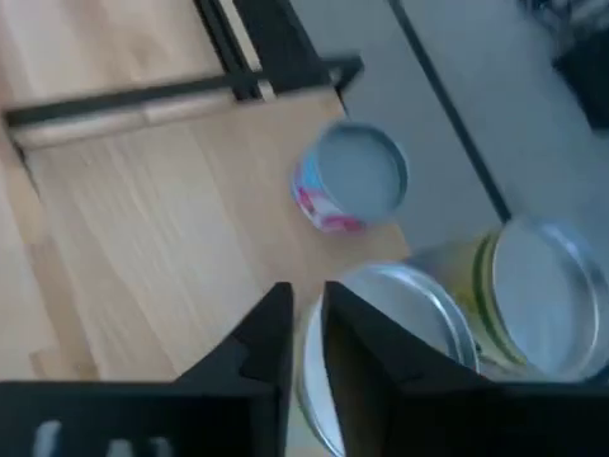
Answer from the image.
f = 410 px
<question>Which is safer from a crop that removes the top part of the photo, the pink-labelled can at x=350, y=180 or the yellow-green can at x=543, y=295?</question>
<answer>the yellow-green can</answer>
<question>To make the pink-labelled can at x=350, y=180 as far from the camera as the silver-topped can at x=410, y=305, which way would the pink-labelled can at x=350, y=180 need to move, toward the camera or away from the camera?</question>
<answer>toward the camera</answer>
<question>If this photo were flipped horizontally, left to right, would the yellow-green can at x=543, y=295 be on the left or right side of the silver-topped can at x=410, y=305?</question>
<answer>left</answer>
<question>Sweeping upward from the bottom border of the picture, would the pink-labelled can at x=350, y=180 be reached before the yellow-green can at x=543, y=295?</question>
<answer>no</answer>
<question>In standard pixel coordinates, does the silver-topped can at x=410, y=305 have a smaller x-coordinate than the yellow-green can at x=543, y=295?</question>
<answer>yes</answer>
